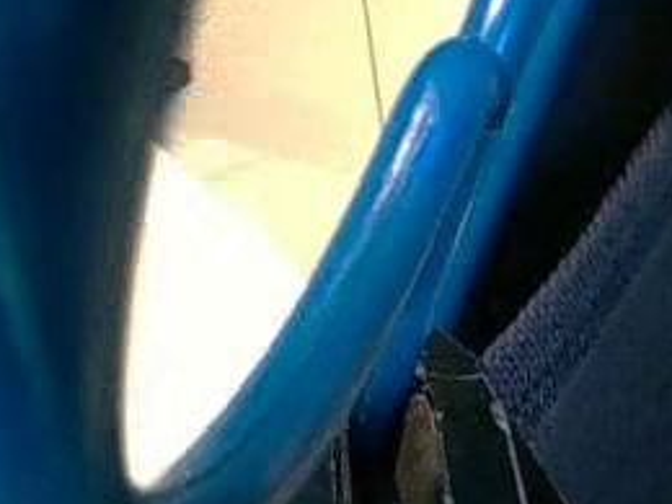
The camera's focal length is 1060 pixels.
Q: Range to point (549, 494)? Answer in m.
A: Somewhere near 0.080 m.
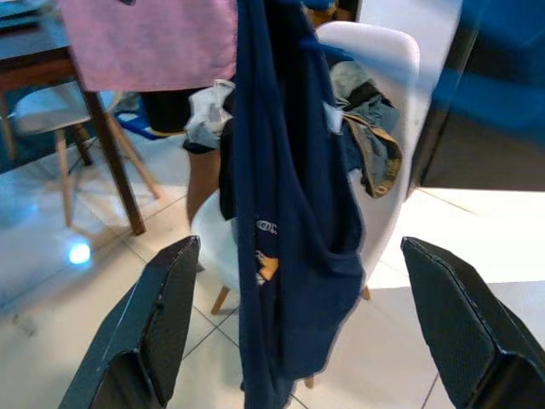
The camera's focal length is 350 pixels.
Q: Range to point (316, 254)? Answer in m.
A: Somewhere near 0.373 m.
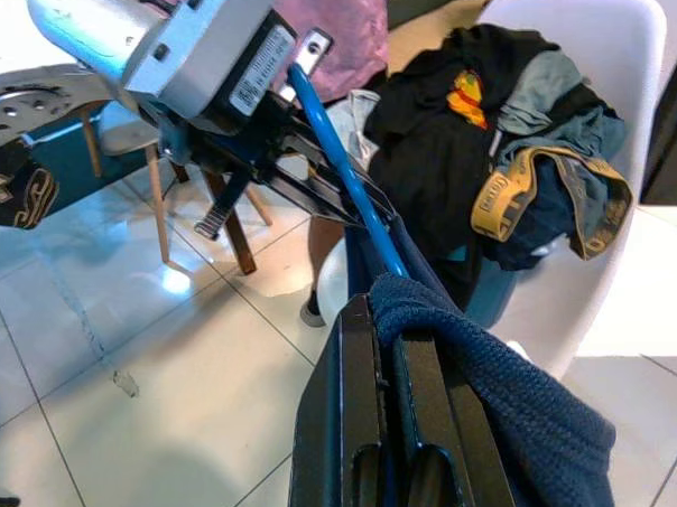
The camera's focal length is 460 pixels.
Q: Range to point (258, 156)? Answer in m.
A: Somewhere near 0.209 m.
